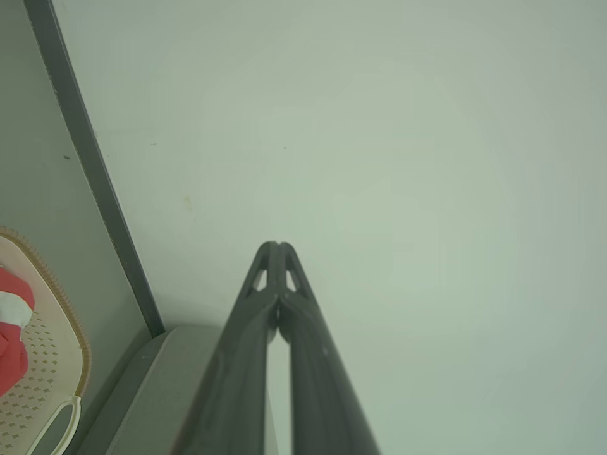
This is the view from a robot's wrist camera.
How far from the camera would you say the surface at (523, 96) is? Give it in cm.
Depth: 50.8 centimeters.
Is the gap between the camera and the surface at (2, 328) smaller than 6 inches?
No
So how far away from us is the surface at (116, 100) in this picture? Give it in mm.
I'd say 538 millimeters.
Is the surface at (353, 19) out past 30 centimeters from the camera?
Yes
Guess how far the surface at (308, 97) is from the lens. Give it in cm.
The depth is 53.5 centimeters.
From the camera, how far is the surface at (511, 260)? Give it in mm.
About 642 millimeters from the camera.
